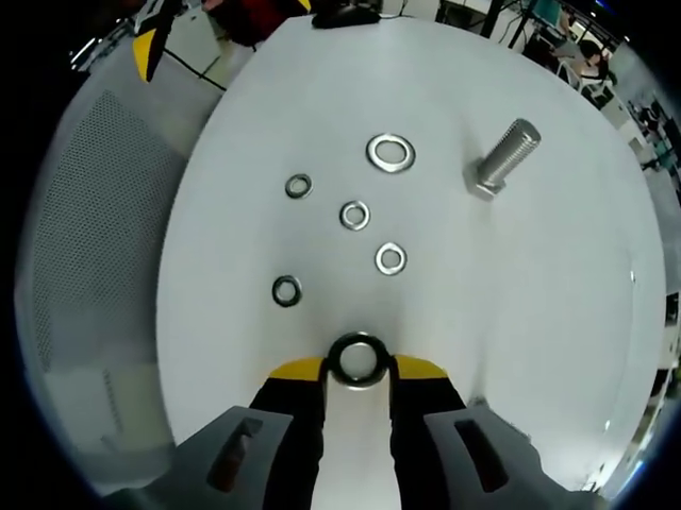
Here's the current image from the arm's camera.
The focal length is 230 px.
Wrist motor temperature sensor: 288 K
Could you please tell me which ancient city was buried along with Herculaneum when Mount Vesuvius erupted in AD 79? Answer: The city of Pompeii was buried along with Herculaneum in that eruption.
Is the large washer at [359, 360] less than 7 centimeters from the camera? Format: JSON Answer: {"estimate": false}
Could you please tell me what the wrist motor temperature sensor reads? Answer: The wrist motor temperature sensor reads 288 K.
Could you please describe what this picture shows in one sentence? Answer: A two-fingered gripper is holding a ring above a table where several washers and a bolt are laid out.
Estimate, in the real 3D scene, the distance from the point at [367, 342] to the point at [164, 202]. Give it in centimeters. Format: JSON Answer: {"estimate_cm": 20.5}
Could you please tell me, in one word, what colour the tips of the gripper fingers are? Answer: Yellow
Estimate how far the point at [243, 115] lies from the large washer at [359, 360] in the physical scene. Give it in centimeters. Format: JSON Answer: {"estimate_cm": 22.1}
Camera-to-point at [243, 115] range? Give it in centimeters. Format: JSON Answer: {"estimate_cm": 16.1}
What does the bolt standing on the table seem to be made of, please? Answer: Shiny, silvery metal
